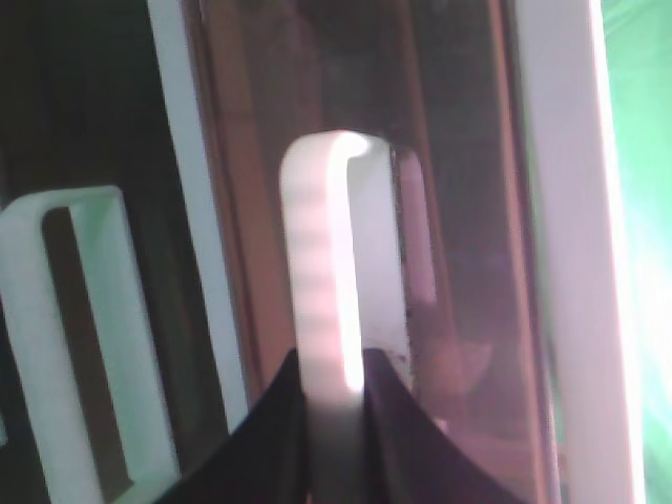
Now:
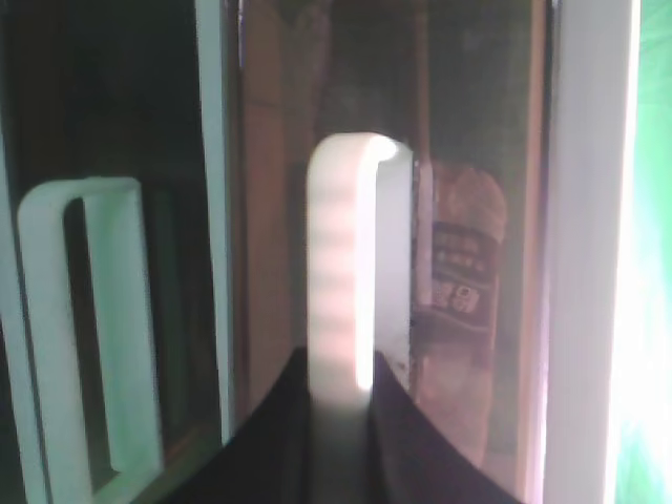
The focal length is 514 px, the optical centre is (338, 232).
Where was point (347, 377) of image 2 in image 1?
moved
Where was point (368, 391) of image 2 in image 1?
moved
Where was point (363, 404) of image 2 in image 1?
moved
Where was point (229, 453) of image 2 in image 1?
on the gripper
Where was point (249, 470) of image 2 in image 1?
on the gripper
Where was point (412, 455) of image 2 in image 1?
on the gripper
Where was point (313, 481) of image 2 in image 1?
on the gripper
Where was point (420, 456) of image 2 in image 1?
on the gripper
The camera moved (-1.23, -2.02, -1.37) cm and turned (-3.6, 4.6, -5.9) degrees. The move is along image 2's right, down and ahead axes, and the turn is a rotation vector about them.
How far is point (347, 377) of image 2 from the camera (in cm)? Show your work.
In image 1: it moved, so can't triangulate
Estimated depth ≈ 9.4 cm
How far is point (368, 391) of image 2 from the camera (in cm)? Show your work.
In image 1: it moved, so can't triangulate
Estimated depth ≈ 9.4 cm
